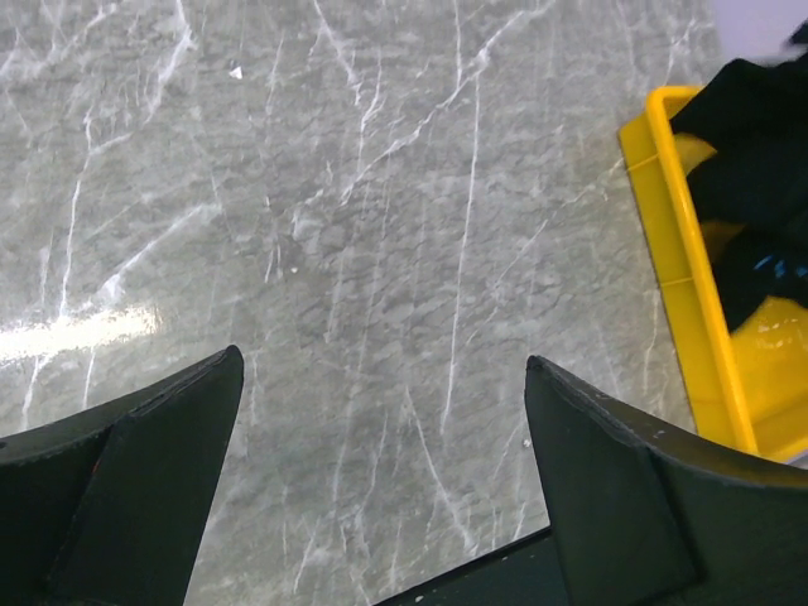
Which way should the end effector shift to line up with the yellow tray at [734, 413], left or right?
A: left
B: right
B

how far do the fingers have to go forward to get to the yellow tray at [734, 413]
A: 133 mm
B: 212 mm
A

